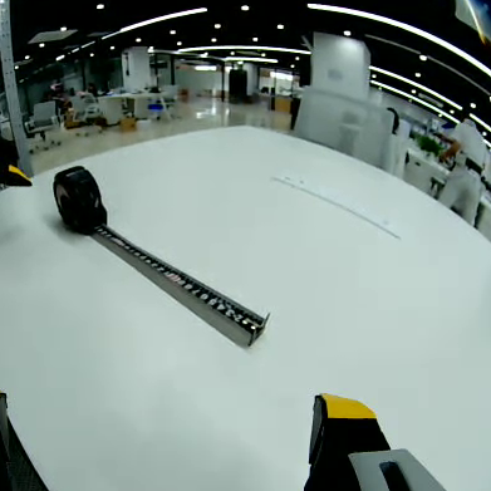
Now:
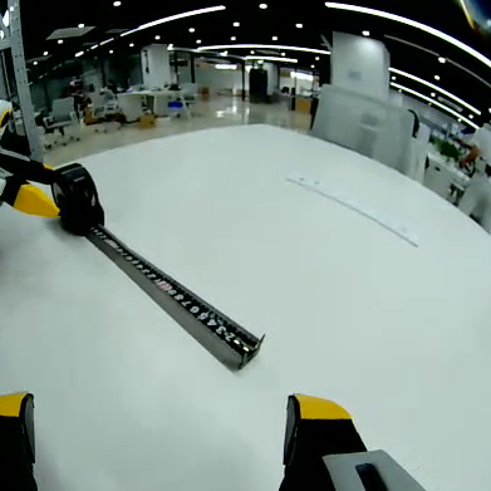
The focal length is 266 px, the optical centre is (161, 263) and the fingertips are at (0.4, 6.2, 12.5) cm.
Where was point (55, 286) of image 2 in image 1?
[64, 283]
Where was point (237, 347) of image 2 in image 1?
[246, 326]
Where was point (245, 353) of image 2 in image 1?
[253, 331]
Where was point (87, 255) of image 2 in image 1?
[93, 253]
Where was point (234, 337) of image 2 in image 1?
[242, 318]
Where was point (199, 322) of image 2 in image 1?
[209, 307]
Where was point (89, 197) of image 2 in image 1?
[94, 199]
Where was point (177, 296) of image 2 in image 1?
[187, 286]
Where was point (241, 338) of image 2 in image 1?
[248, 318]
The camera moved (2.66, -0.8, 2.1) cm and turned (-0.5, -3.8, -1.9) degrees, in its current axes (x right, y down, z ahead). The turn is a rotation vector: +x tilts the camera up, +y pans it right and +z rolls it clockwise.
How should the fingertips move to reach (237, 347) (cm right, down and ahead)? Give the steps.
Same point in image 1: (246, 326)
Lens distortion: small
With the camera's turn undone = (246, 326) rotated by (0.5, 3.8, 1.9) degrees = (264, 328)
Shift in x = 264 − 237 = 27 px
Pixels from centre = 264 − 161 = 103 px
Depth = (focal length × move right − pixels from centre × move ahead) / shift = (266 × 2.66 − 103 × 2.1) / 27 = (707.56 − 216.3) / 27 = 491.26 / 27 = 18.2 cm
Right of the camera ≈ 5.6 cm
Down from the camera ≈ 6.1 cm
From the fingertips = (right, down, depth) − fingertips = (5.6, 6.1, 18.2) − (0.4, 6.2, 12.5) = (5.2, -0.1, 5.7) cm
If I closed now, would that point be between the fingertips? no
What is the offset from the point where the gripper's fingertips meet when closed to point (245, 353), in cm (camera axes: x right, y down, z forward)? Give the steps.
Same point in image 1: (253, 331)
Lens distortion: small
With the camera's turn undone = (253, 331) rotated by (0.5, 3.8, 1.9) degrees = (271, 334)
Shift in x = 271 − 245 = 26 px
Pixels from centre = 271 − 161 = 110 px
Depth = (focal length × move right − pixels from centre × move ahead) / shift = (266 × 2.66 − 110 × 2.1) / 26 = (707.56 − 231) / 26 = 476.56 / 26 = 18.3 cm
Right of the camera ≈ 6.3 cm
Down from the camera ≈ 6.7 cm
From the fingertips = (right, down, depth) − fingertips = (6.3, 6.7, 18.3) − (0.4, 6.2, 12.5) = (5.9, 0.5, 5.8) cm
If I closed now, would that point be between the fingertips? no
